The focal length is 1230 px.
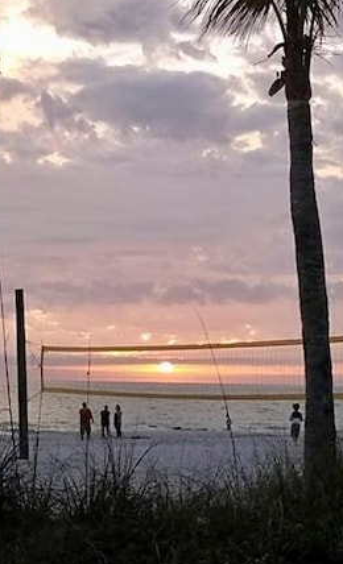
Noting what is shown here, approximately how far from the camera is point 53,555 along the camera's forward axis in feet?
24.1

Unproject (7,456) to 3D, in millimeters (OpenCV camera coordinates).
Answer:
(-1384, 1470, 10374)

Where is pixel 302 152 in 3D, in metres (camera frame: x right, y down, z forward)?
(1.35, -1.35, 12.85)

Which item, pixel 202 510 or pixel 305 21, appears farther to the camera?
pixel 305 21

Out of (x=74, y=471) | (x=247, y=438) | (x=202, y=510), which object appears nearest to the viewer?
(x=202, y=510)

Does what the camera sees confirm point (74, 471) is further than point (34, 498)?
Yes

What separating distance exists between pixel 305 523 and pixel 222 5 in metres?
7.09

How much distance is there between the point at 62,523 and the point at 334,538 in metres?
1.75

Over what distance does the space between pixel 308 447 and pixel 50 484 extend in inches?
135

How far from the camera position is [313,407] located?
1253 centimetres

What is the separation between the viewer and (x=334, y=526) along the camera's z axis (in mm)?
7849

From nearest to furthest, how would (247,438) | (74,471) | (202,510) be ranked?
(202,510) → (74,471) → (247,438)

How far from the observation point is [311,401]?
41.3 feet

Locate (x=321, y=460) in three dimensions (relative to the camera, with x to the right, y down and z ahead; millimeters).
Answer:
(1229, 1472, 10404)

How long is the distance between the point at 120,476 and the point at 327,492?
1.51 meters

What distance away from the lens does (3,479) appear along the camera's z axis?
980cm

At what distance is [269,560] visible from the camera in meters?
7.26

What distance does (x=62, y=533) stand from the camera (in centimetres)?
773

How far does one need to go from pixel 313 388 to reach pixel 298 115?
2.83 m

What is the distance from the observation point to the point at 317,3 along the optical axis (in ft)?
43.0

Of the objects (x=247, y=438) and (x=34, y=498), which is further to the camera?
(x=247, y=438)

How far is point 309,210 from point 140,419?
65789 millimetres

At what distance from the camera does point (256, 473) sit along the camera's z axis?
10295 millimetres
